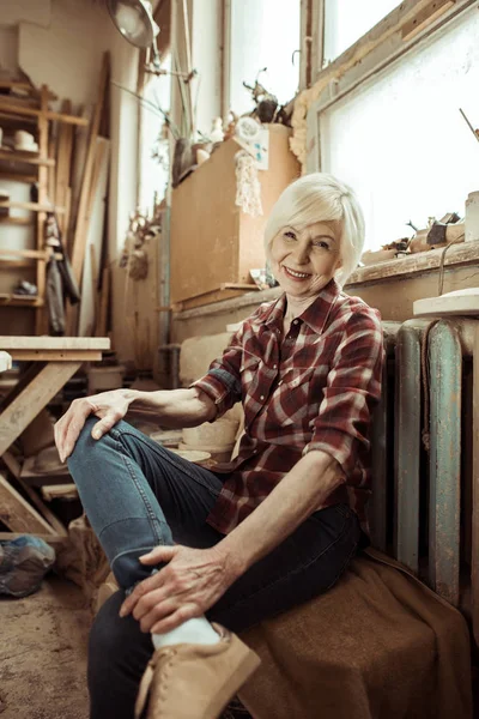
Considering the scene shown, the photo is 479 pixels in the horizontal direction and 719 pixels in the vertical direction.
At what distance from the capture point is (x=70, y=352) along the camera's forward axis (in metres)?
2.59

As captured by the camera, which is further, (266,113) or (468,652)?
(266,113)

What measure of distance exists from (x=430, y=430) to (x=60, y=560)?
6.36 ft

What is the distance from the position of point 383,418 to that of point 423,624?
1.55 feet

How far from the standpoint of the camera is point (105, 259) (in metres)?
6.82

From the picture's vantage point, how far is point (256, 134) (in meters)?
2.66

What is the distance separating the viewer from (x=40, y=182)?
616 centimetres

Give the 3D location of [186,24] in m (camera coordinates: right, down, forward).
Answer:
(-0.36, -2.28, 3.57)

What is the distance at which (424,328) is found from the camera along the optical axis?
1.21 meters

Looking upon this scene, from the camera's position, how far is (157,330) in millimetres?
4551

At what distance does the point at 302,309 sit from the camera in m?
1.38

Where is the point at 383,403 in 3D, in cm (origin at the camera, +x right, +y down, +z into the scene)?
(36, 11, 132)

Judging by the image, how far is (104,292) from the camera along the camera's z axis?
21.5 feet

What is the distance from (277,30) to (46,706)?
3.53 m

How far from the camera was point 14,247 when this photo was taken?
6.50 m

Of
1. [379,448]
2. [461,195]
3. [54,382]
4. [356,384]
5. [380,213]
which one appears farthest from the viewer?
[54,382]

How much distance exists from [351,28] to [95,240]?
4.98 meters

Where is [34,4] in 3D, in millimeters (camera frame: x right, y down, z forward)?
(-2554, -4415, 6508)

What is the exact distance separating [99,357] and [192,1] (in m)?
2.88

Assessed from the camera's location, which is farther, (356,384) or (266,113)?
(266,113)

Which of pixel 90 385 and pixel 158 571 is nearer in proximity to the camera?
pixel 158 571

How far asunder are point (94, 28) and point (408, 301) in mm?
7006

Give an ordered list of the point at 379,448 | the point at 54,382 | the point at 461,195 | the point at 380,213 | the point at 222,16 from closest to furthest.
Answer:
the point at 379,448 → the point at 461,195 → the point at 380,213 → the point at 54,382 → the point at 222,16
